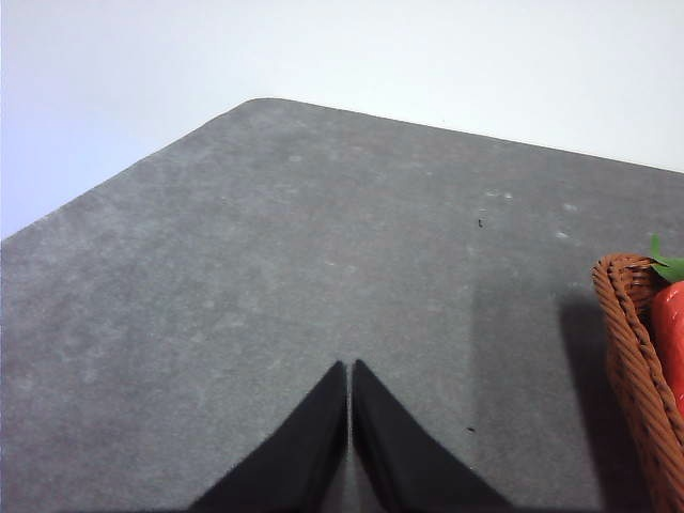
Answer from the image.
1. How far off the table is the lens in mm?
215
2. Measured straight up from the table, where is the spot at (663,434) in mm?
63
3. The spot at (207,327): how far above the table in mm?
0
